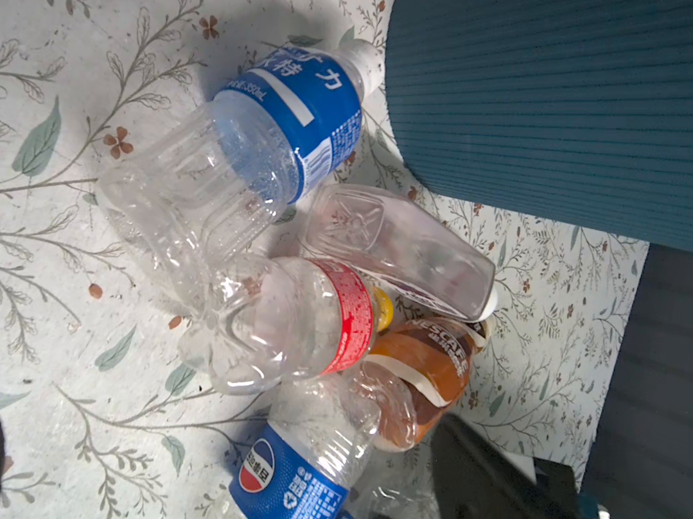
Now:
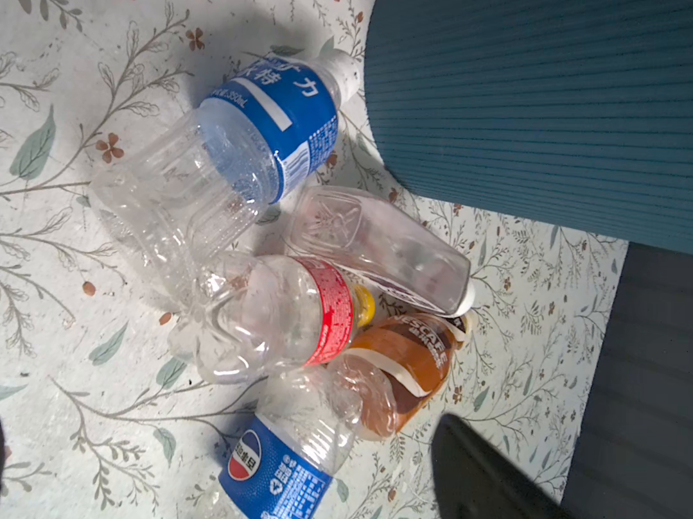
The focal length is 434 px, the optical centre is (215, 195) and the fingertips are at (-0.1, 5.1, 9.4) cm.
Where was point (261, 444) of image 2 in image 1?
[274, 455]
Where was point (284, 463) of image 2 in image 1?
[299, 476]
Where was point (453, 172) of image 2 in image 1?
[477, 170]
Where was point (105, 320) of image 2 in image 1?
[112, 324]
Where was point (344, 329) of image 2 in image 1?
[364, 336]
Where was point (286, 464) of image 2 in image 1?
[300, 476]
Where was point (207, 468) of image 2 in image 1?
[216, 477]
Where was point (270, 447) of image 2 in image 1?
[284, 458]
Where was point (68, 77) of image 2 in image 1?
[74, 66]
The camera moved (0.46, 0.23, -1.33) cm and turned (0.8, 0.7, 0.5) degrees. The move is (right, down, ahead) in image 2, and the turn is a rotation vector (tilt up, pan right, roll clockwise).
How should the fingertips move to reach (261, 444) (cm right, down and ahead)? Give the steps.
Same point in image 1: (274, 455)
Lens distortion: small
Without the rotation = (274, 455) rotated by (-0.8, -0.7, -0.5) degrees = (271, 462)
Parallax in y = 462 − 444 = 18 px
Pixels from centre = 462 − 195 = 267 px
Depth = (focal length × move down − pixels from centre × move ahead) / parallax = (434 × 0.23 − 267 × (-1.33)) / 18 = (99.82 − (-355.11)) / 18 = 454.93 / 18 = 25.3 cm
Right of the camera ≈ 2.6 cm
Down from the camera ≈ 13.6 cm
Offset = (right, down, depth) − fingertips = (2.6, 13.6, 25.3) − (-0.1, 5.1, 9.4) = (2.7, 8.5, 15.9) cm
Between the fingers? no
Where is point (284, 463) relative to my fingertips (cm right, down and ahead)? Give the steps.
Same point in image 1: (299, 476)
Lens distortion: small
Without the rotation = (299, 476) rotated by (-0.8, -0.7, -0.5) degrees = (297, 483)
Parallax in y = 483 − 463 = 20 px
Pixels from centre = 483 − 195 = 288 px
Depth = (focal length × move down − pixels from centre × move ahead) / parallax = (434 × 0.23 − 288 × (-1.33)) / 20 = (99.82 − (-383.04)) / 20 = 482.86 / 20 = 24.1 cm
Right of the camera ≈ 3.8 cm
Down from the camera ≈ 14.0 cm
Offset = (right, down, depth) − fingertips = (3.8, 14.0, 24.1) − (-0.1, 5.1, 9.4) = (3.9, 8.9, 14.7) cm
Between the fingers? no
